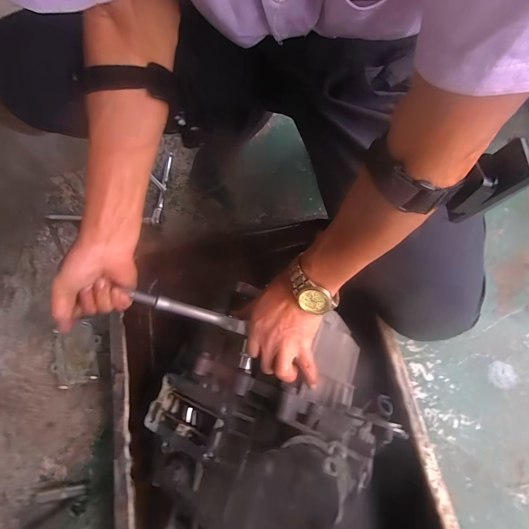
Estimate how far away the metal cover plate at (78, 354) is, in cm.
59.1
